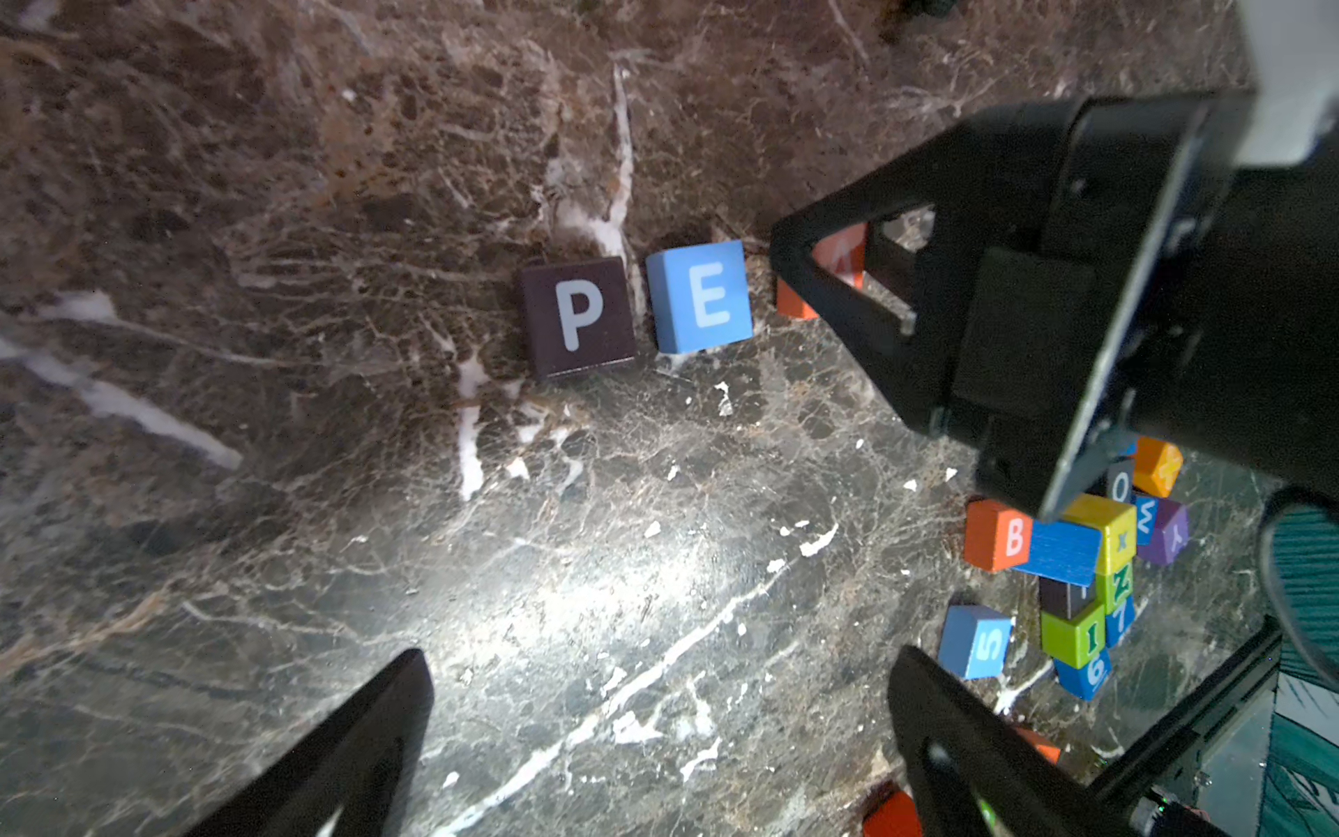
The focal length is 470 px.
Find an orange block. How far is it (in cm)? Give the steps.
Location: (997, 547)
Edges: (966, 533), (1030, 538)
Span in the image = sqrt((1030 - 966)^2 + (538 - 533)^2) = 64 px
Real span ≈ 3.3 cm
Depth = focal length * real span / span in the image = 470 * 3.3 / 64 = 24.2 cm
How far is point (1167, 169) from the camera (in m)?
0.065
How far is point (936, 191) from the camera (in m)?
0.097
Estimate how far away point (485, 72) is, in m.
0.127
